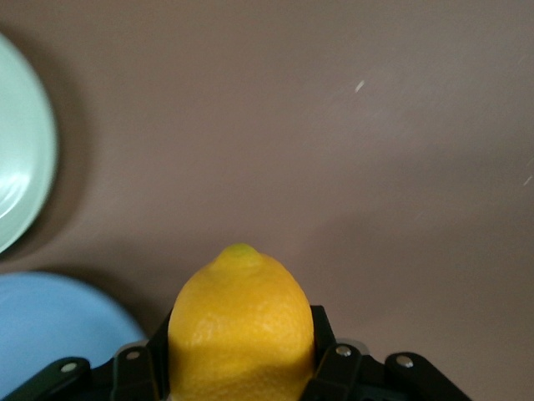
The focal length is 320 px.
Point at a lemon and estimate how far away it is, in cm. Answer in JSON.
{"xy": [240, 327], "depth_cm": 11.1}
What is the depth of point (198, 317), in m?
0.115
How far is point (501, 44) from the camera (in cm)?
25.8
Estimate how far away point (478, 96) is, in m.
0.260
